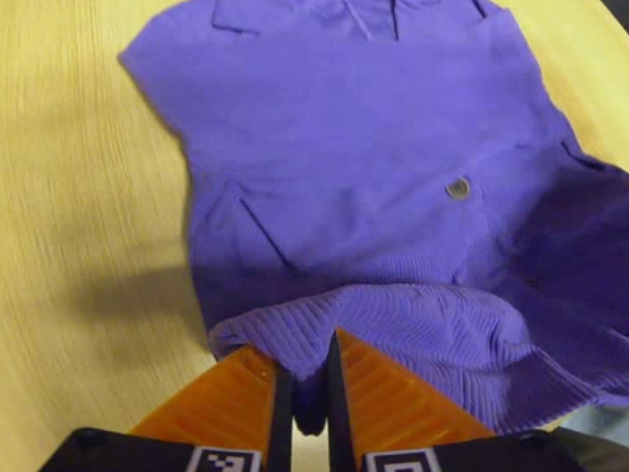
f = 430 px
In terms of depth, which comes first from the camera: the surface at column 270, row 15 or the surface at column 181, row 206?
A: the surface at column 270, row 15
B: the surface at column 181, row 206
B

